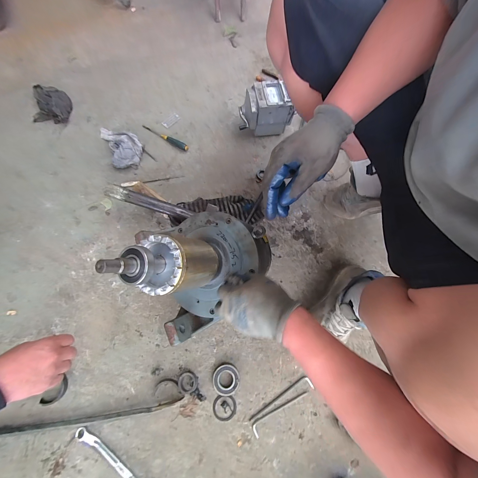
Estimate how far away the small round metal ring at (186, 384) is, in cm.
55.2
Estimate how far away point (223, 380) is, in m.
0.553
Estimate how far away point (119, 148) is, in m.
0.702
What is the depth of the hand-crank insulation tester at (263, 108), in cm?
74.0
